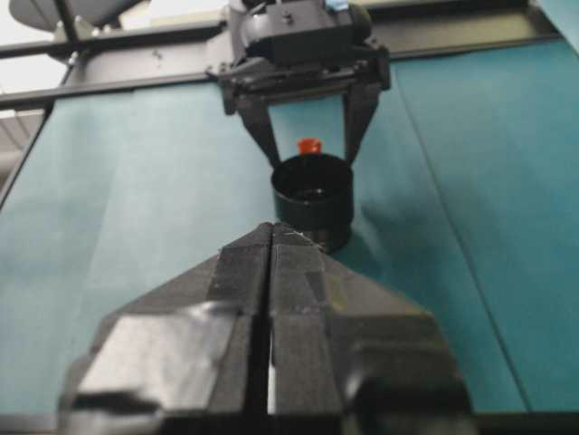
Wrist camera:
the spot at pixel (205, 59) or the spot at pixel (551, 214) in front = the spot at pixel (551, 214)
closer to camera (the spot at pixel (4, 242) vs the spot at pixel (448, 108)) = the spot at pixel (4, 242)
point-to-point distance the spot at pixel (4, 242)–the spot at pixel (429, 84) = 53.6 centimeters
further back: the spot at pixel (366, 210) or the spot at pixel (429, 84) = the spot at pixel (429, 84)
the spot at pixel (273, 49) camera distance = 40.4 centimeters
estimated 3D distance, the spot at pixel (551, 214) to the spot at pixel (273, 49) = 30.1 centimeters
